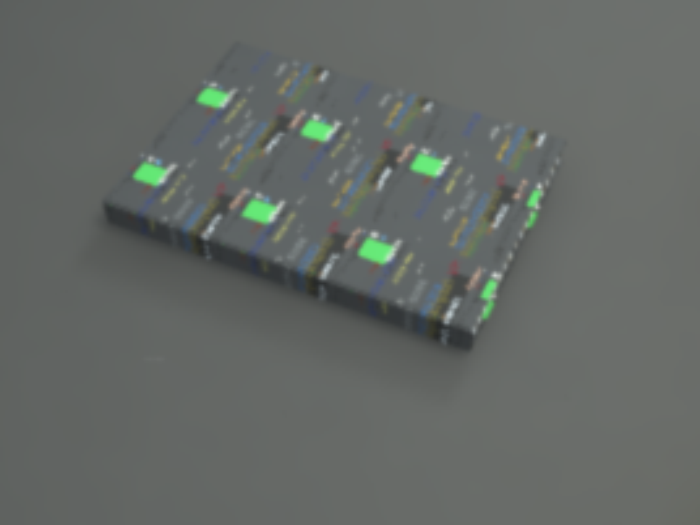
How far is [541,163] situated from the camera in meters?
0.575

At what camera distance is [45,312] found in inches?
21.38

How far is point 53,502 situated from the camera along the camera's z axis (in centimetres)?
47.6

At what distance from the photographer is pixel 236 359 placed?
521 mm
